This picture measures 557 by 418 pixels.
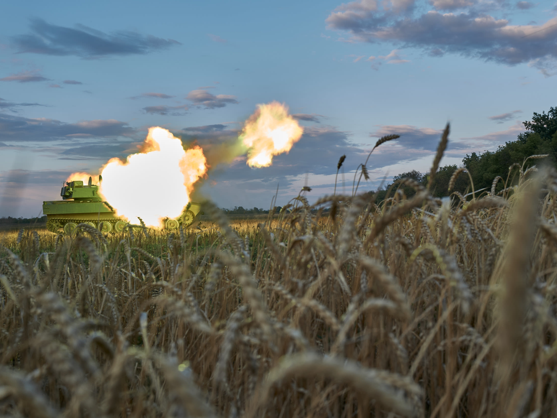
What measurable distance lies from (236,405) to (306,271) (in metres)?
0.64

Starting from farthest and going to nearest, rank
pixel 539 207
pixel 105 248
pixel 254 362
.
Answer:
pixel 539 207 → pixel 105 248 → pixel 254 362

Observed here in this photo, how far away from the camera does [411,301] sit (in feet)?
5.31

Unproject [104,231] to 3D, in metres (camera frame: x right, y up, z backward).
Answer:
(-8.80, -1.14, -20.81)

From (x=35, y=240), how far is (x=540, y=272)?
260 cm

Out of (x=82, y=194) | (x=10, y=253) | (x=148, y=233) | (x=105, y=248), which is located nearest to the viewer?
(x=10, y=253)

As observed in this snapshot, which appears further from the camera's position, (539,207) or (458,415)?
(539,207)

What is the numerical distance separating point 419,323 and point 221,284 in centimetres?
142

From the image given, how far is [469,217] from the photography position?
1.90m

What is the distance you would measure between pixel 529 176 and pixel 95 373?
12.5ft

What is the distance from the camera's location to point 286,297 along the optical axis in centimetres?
129

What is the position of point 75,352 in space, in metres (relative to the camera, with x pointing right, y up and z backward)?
(-0.46, -0.32, -0.92)

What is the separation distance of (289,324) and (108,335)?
1164 millimetres

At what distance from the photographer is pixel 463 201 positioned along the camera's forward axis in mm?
2928

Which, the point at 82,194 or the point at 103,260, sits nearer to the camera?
the point at 103,260

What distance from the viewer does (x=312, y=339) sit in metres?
1.65

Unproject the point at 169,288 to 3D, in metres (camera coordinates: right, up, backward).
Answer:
(-0.40, -0.30, -1.53)

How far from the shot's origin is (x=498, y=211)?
10.9 feet

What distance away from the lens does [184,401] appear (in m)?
0.58

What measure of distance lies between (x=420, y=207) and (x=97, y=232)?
121 inches

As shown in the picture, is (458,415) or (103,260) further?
(103,260)

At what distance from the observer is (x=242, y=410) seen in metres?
1.52

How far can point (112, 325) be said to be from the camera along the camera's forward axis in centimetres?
210
